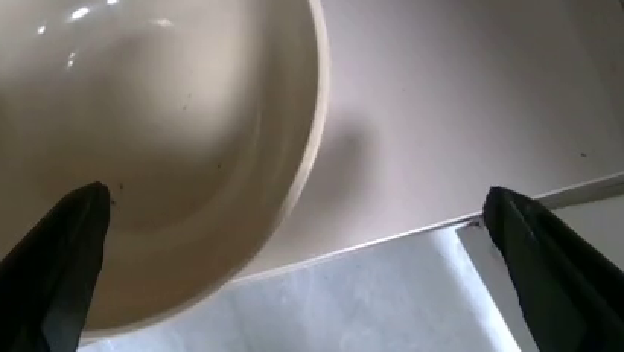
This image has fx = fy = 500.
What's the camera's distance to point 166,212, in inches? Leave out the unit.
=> 7.7
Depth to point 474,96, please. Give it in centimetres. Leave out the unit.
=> 21.4
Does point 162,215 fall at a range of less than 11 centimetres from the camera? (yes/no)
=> No.
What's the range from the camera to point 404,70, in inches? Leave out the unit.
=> 8.6
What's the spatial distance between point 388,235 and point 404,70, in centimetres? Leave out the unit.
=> 7.0
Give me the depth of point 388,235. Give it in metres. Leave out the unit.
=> 0.208
